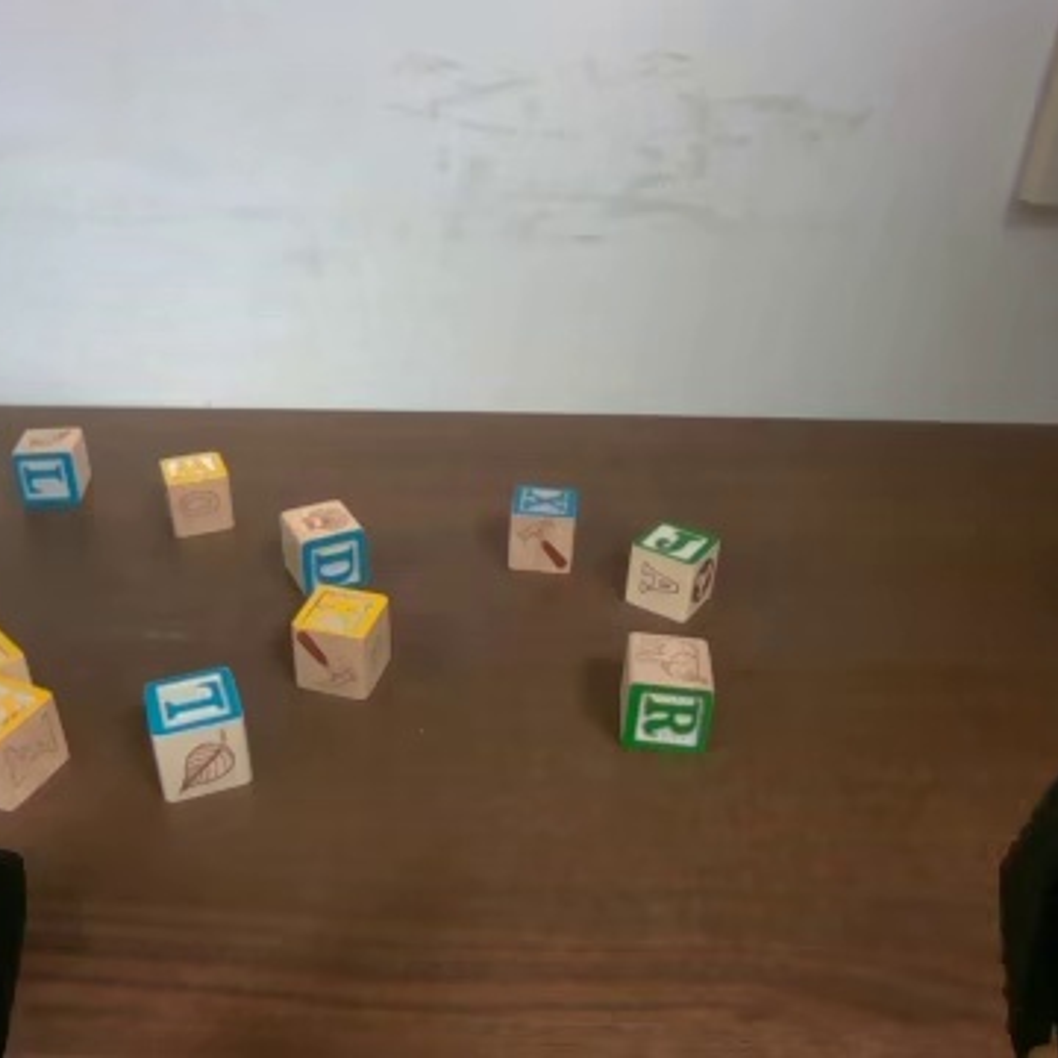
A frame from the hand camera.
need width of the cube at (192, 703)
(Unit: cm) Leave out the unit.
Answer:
2.8
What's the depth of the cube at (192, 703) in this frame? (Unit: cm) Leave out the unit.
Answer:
32.4
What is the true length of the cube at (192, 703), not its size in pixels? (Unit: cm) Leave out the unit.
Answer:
4.1
